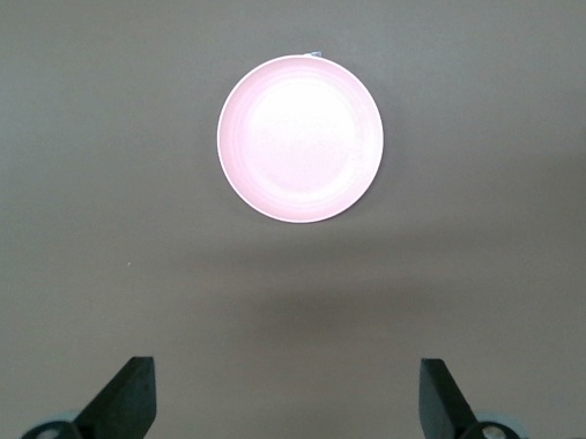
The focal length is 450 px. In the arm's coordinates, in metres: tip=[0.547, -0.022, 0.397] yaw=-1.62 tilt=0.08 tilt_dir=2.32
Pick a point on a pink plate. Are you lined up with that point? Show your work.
Pink plate: pixel (298, 139)
Where the gripper would land: (327, 202)
Gap right in the picture ≈ -0.034 m
Gap up in the picture ≈ 0.076 m
Picture right, in the arm's axes = (cos(yaw), sin(yaw)) = (cos(-1.62), sin(-1.62)) = (-0.049, -0.999)
Picture up, in the arm's axes = (-sin(yaw), cos(yaw)) = (0.999, -0.049)
Move = gap right · picture right + gap up · picture up = -0.034 · (-0.049, -0.999) + 0.076 · (0.999, -0.049) = (0.078, 0.030) m
Goal = tip + move = (0.547, -0.022) + (0.078, 0.030) = (0.625, 0.008) m
Length of the move = √(0.078² + 0.030²) = 0.084 m
Lined up (within 0.02 m)? 0.084 ≥ 0.02, so no
